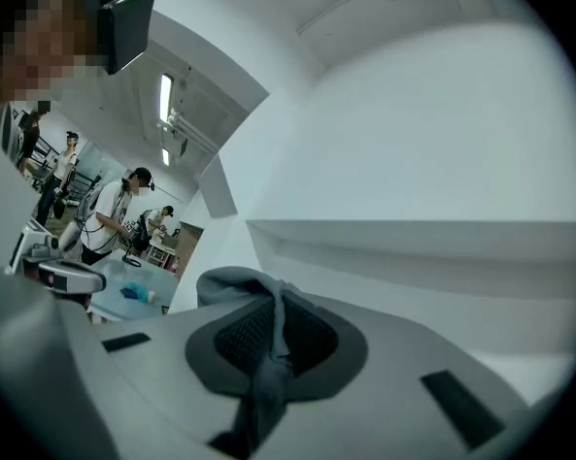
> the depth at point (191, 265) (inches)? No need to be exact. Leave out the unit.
21
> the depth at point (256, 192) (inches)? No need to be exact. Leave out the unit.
18
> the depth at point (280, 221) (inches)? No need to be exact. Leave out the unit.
12
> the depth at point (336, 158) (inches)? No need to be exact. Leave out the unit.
11
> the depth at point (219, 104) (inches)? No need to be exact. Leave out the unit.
58
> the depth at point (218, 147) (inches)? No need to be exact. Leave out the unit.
81
